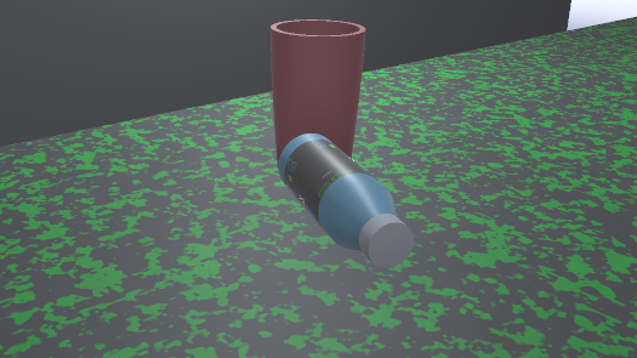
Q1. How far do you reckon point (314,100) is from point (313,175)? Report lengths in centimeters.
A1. ~8.7 centimeters

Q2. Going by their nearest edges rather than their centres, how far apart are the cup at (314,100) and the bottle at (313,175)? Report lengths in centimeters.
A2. ~1.6 centimeters

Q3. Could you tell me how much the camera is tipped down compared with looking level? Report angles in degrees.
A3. ~22 deg

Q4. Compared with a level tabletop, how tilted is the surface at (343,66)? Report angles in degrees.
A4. ~88 deg

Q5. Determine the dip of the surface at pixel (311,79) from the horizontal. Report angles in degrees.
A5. ~88 deg

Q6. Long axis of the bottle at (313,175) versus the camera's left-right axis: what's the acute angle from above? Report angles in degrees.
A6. ~69 deg

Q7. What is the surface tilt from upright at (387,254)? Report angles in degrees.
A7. ~0 deg

